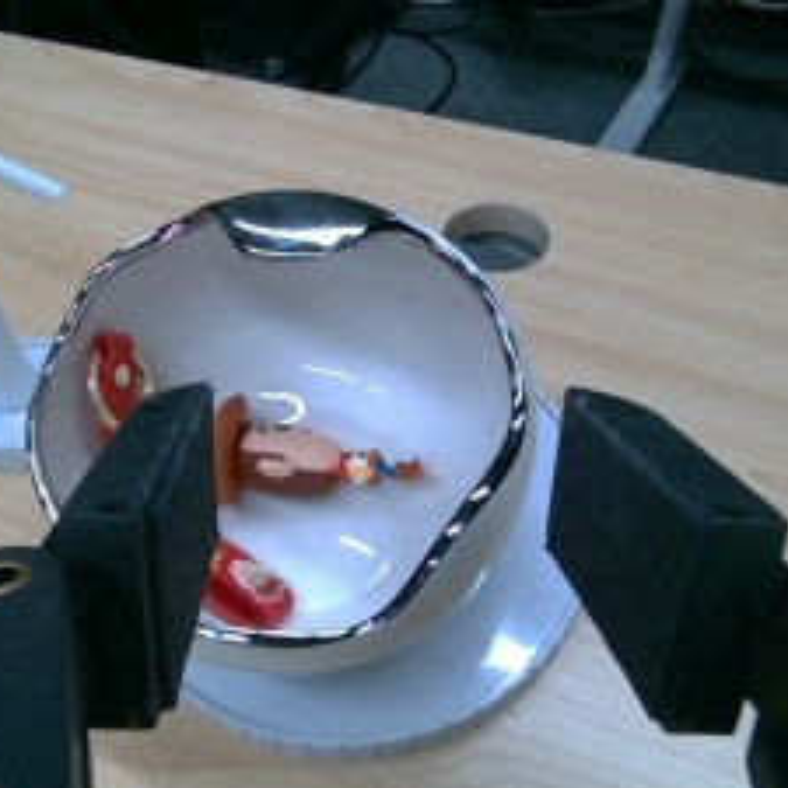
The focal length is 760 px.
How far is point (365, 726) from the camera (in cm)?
21.8
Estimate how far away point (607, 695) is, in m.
0.231
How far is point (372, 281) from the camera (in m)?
0.234
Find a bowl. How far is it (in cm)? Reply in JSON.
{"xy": [292, 299], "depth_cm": 25.1}
